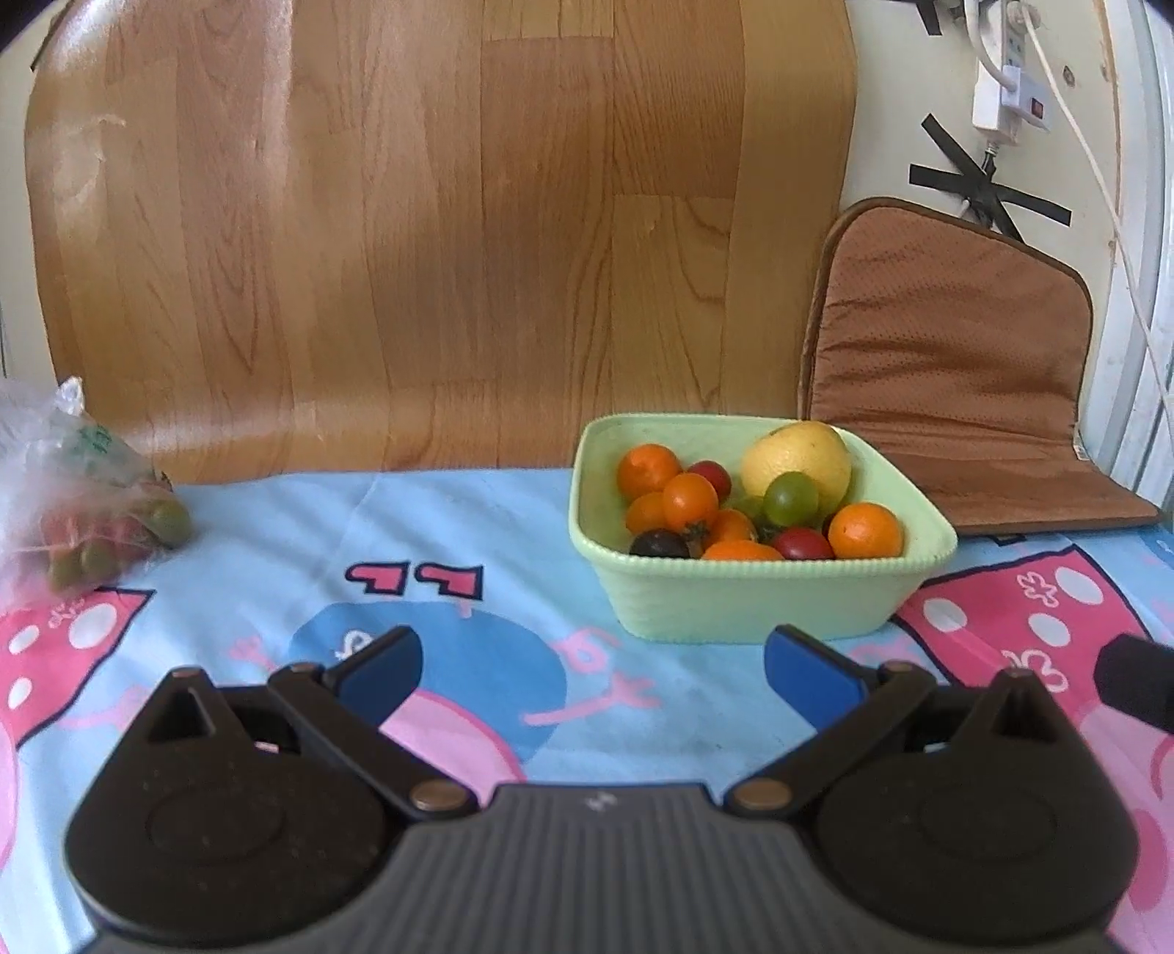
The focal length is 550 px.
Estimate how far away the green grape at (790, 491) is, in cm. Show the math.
True size ≈ 2.9 cm
Endpoints: (790, 471), (790, 528)
Size in pixels = 528 - 471 = 57 px
Depth = focal length · true size / size in pixels = 550 · 2.9 / 57 = 28.0 cm
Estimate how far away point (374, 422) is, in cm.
41.1
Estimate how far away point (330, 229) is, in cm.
33.2
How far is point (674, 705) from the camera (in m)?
0.200
